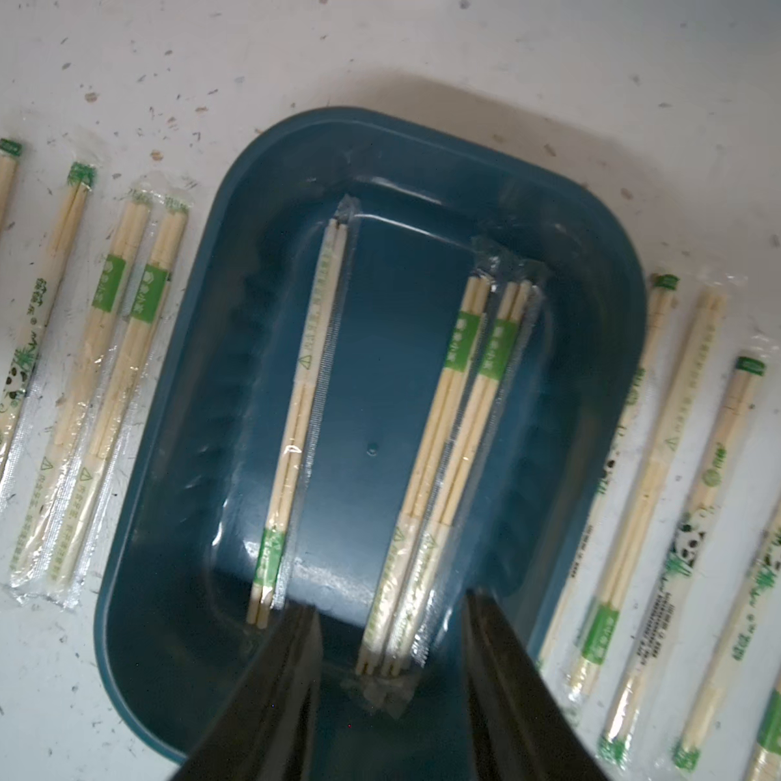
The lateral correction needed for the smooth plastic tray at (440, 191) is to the right.
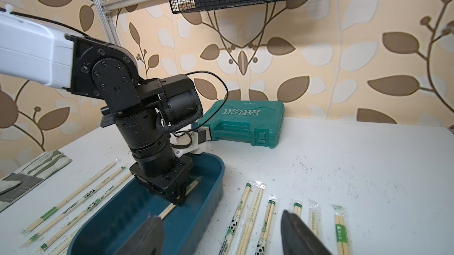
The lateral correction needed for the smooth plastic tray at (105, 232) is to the left.
